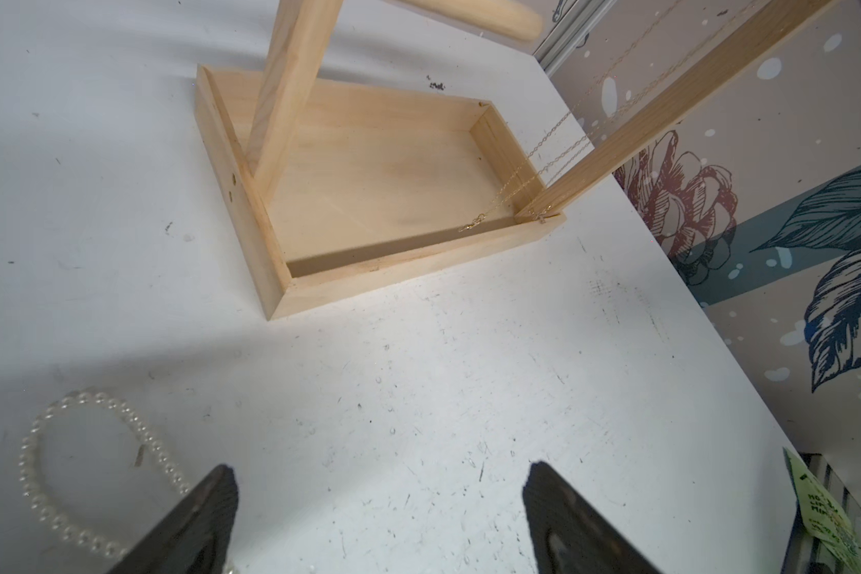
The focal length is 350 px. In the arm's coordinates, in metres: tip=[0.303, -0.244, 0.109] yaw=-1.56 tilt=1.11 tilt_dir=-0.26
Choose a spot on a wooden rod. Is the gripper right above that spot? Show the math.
Wooden rod: at (732, 59)
Where the gripper would land: (286, 497)
Gap right in the picture ≈ 0.201 m
Gap up in the picture ≈ 0.219 m
Picture right, in the arm's axes = (cos(yaw), sin(yaw)) = (cos(-1.56), sin(-1.56)) = (0.011, -1.000)
Picture up, in the arm's axes = (-sin(yaw), cos(yaw)) = (1.000, 0.011)
Move = gap right × picture right + gap up × picture up = 0.201 × (0.011, -1.000) + 0.219 × (1.000, 0.011) = (0.221, -0.199) m
New position = tip + move = (0.303, -0.244) + (0.221, -0.199) = (0.524, -0.443) m
Length of the move = √(0.221² + (-0.199)²) = 0.297 m
Lined up (within 0.02 m)? 0.297 ≥ 0.02, so no
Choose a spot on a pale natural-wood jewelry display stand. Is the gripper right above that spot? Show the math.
Pale natural-wood jewelry display stand: at (407, 159)
Where the gripper would land: (286, 497)
Gap right in the picture ≈ 0.074 m
Gap up in the picture ≈ 0.257 m
Picture right, in the arm's axes = (cos(yaw), sin(yaw)) = (cos(-1.56), sin(-1.56)) = (0.011, -1.000)
Picture up, in the arm's axes = (-sin(yaw), cos(yaw)) = (1.000, 0.011)
Move = gap right × picture right + gap up × picture up = 0.074 × (0.011, -1.000) + 0.257 × (1.000, 0.011) = (0.258, -0.071) m
New position = tip + move = (0.303, -0.244) + (0.258, -0.071) = (0.561, -0.315) m
Length of the move = √(0.258² + (-0.071)²) = 0.268 m
Lined up (within 0.02 m)? 0.268 ≥ 0.02, so no
